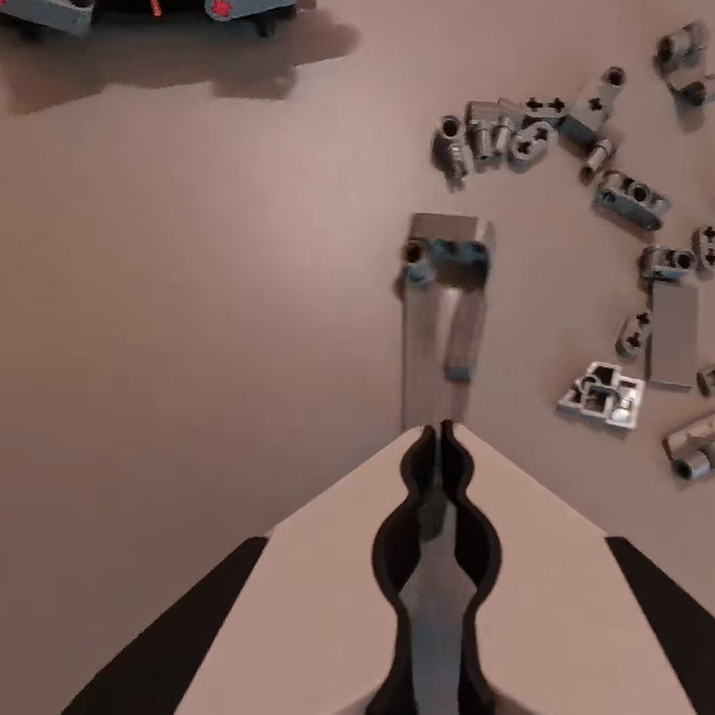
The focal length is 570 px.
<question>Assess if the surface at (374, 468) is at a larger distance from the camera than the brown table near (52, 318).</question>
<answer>No</answer>
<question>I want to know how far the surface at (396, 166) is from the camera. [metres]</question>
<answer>Approx. 0.181 metres</answer>
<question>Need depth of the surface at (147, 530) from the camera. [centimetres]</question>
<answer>Approx. 14.6 centimetres</answer>
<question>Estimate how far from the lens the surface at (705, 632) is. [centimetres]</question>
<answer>Approx. 6.5 centimetres</answer>
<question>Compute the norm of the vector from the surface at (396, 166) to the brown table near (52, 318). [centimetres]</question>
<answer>Approx. 10.0 centimetres</answer>
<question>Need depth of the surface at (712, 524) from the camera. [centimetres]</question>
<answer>Approx. 15.6 centimetres</answer>
